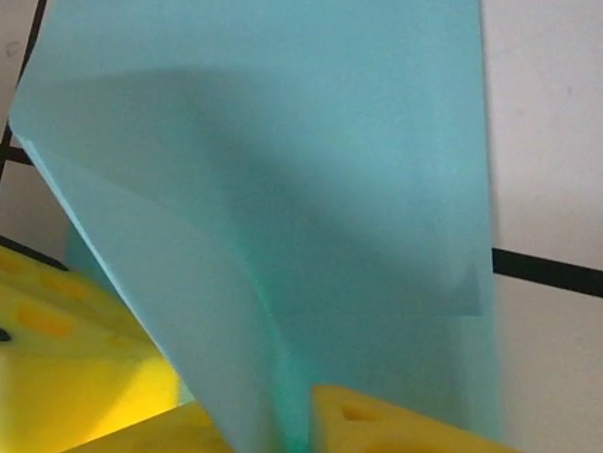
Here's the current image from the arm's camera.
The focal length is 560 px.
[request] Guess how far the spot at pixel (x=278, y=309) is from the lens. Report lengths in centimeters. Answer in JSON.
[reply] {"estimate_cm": 10.9}
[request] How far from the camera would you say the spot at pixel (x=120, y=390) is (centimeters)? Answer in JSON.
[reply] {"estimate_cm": 9.2}
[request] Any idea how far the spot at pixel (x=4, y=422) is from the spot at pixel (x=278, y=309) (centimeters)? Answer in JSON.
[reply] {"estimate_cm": 5.1}
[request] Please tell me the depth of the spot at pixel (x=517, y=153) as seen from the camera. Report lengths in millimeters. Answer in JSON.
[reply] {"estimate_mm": 93}
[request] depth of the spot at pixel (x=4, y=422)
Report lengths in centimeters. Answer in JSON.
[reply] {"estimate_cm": 7.7}
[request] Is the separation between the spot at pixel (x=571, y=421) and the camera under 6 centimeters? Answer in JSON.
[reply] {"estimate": false}
